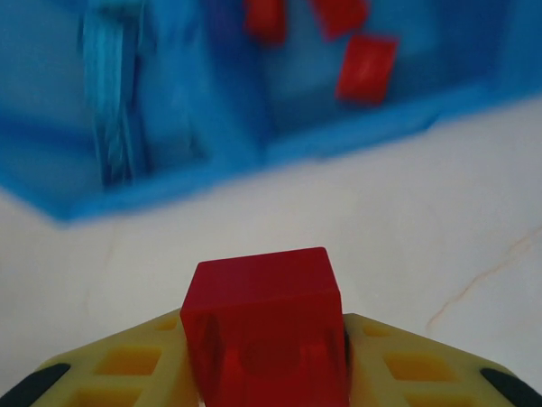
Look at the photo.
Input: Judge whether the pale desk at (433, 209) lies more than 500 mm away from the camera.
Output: no
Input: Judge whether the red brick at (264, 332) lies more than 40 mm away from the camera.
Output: yes
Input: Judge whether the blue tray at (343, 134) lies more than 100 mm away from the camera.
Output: yes
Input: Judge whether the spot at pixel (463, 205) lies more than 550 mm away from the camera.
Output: no
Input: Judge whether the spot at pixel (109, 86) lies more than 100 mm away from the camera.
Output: yes
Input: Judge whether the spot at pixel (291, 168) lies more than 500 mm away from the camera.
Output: no
